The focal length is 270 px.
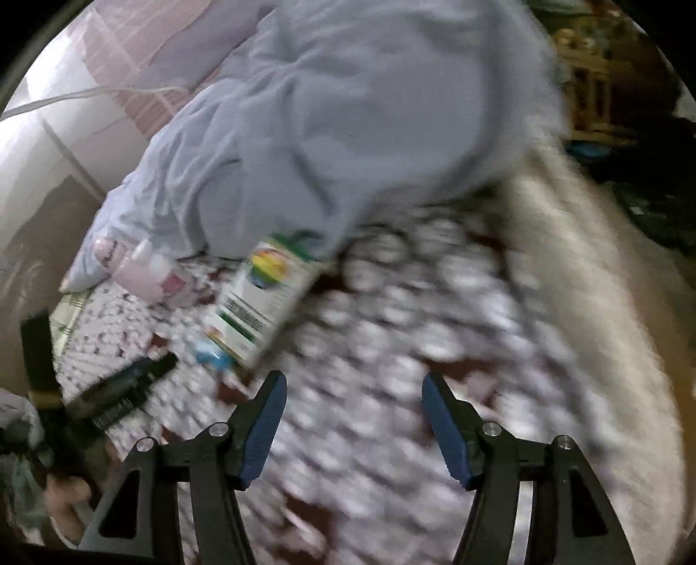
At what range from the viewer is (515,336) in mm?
141

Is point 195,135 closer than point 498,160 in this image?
No

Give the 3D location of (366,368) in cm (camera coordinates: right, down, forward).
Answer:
(1.2, 4.2, 18.6)

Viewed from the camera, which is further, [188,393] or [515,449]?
[188,393]

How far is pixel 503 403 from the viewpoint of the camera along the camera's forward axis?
0.442 feet

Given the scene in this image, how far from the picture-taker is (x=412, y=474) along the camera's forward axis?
132 mm

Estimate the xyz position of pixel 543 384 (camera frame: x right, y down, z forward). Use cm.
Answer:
(11.1, 4.4, 12.1)

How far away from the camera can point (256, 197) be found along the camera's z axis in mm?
210

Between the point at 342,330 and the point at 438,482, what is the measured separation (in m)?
0.13

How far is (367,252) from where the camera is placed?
227 millimetres

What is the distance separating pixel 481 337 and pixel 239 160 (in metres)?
0.25

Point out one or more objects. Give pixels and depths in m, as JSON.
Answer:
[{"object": "carton", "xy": [265, 296], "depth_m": 0.207}]

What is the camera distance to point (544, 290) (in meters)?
0.13

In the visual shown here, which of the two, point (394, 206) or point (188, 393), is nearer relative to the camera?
point (394, 206)

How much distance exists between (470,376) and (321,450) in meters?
0.11

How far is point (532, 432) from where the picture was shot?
11.6 centimetres

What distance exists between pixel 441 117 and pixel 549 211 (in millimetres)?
88

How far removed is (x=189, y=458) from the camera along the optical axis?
0.206 ft
